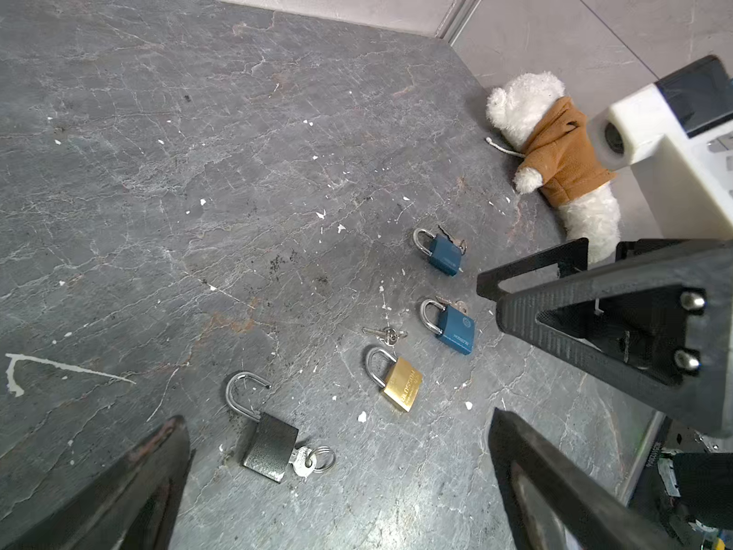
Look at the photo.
Using column numbers that increase to the right, is the column of the small loose key located at (387, 334) the bigger number compared with the black padlock located at (268, 446)?
1) no 2) yes
2)
If the image is revealed gradually from the bottom up, which of the black padlock located at (268, 446) or the small loose key located at (387, 334) appears last?
1) the small loose key 2) the black padlock
1)
Measuring the gap starting at the small loose key located at (387, 334) and ending at the gripper, which direction would the ruler point, from the camera's view, right or left?
1) left 2) right
1)
If the photo were cut vertically halfway between the black padlock located at (268, 446) and the brass padlock located at (399, 384), would the black padlock located at (268, 446) be on the right or left piece?
1) left 2) right
1)
If the picture were flipped upside down, would the small loose key located at (387, 334) be above the black padlock located at (268, 446)?
1) no 2) yes
1)
